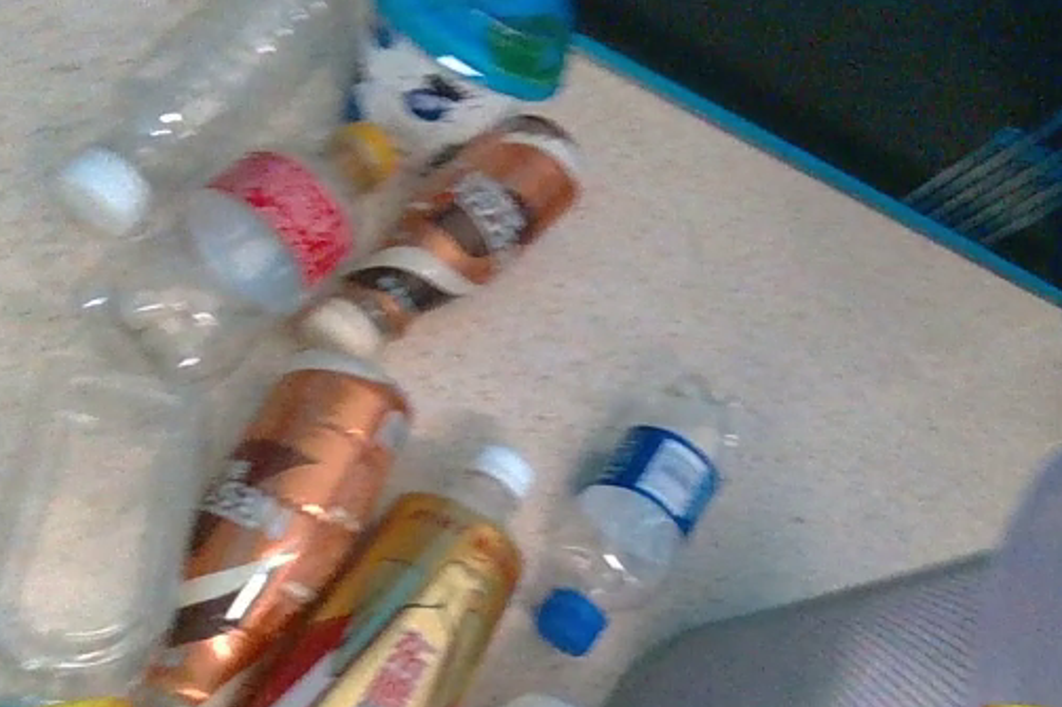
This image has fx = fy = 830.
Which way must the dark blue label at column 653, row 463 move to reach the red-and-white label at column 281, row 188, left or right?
left
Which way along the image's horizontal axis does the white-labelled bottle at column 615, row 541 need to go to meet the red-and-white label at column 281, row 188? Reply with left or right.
left
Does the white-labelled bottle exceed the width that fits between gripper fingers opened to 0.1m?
no
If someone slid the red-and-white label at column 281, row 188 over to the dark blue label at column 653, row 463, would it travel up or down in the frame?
down
